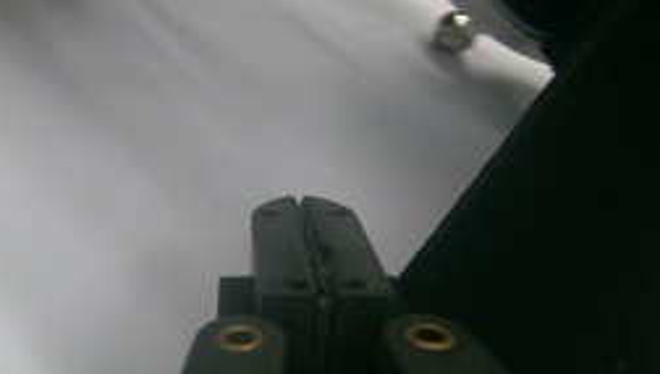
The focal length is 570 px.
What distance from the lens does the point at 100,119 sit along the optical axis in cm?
13.0

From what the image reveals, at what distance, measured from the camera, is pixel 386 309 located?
7.3cm

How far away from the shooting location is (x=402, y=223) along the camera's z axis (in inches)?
5.38

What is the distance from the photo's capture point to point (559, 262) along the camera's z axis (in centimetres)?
7.5

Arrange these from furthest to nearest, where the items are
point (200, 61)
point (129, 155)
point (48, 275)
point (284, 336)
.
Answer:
1. point (200, 61)
2. point (129, 155)
3. point (48, 275)
4. point (284, 336)

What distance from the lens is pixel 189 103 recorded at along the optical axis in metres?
0.140

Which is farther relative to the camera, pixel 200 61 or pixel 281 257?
pixel 200 61

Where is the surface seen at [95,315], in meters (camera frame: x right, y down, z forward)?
(-0.045, 0.025, 0.103)

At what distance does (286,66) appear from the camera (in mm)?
157

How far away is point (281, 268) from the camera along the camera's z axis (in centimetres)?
7.9

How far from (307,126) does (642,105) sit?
0.086m

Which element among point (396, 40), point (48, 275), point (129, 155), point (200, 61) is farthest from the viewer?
point (396, 40)

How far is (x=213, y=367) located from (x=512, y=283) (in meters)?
0.040

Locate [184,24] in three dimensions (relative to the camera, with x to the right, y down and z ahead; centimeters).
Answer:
(-4.1, -4.5, 15.6)

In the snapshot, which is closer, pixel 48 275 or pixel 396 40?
pixel 48 275

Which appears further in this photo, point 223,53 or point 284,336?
point 223,53

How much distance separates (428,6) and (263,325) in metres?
0.149

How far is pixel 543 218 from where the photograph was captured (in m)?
0.075

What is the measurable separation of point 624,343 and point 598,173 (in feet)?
0.069

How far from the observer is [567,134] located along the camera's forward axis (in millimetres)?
74

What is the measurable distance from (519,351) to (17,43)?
13.3cm

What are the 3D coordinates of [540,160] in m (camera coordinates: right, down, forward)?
(0.026, -0.003, 0.075)
